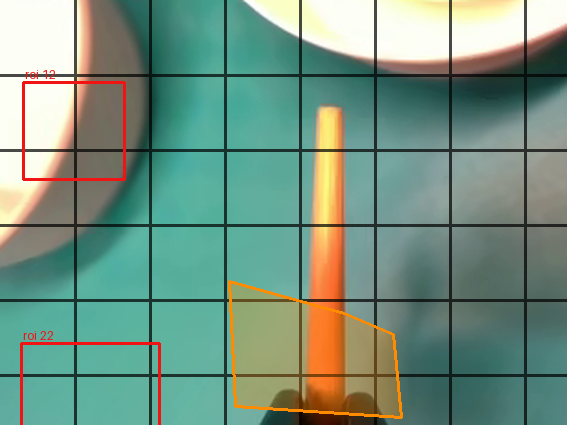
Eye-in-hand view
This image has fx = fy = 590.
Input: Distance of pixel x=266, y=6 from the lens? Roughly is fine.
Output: Approximately 13 cm.
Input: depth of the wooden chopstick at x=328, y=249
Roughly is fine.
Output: Approximately 10 cm.
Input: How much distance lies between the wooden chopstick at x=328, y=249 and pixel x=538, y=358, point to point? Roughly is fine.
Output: Approximately 8 cm.
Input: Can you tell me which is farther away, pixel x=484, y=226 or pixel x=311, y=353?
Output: Pixel x=484, y=226.
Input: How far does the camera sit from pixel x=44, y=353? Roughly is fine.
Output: Approximately 20 cm.
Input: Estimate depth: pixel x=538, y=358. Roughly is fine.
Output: Approximately 15 cm.
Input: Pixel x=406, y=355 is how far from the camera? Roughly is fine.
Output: Approximately 16 cm.
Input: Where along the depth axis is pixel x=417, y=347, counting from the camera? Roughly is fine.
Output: Approximately 16 cm.
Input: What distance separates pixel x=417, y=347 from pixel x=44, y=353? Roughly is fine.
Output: Approximately 12 cm.
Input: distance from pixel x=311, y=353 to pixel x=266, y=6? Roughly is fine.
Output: Approximately 8 cm.
